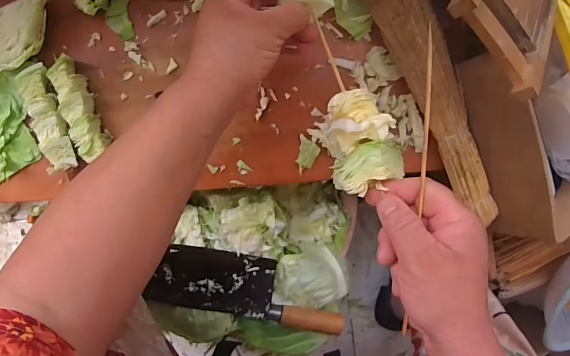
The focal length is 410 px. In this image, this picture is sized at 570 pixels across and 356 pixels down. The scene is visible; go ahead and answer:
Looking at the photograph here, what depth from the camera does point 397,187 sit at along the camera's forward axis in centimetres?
28.8

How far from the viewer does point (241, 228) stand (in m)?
0.521

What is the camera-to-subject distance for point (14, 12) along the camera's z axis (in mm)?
391

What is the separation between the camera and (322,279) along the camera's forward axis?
0.547 meters

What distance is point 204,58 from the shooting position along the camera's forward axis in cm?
28.6

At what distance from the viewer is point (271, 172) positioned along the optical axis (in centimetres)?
47.4

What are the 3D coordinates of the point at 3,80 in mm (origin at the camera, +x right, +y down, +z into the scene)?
(-381, -126, 449)

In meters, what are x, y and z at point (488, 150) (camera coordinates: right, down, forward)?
(0.249, -0.032, 0.459)

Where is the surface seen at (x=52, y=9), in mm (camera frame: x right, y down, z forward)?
(-306, -218, 445)

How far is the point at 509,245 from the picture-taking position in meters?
0.570

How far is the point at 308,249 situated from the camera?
0.556 meters

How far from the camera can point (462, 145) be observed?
437 millimetres

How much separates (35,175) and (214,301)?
0.291m
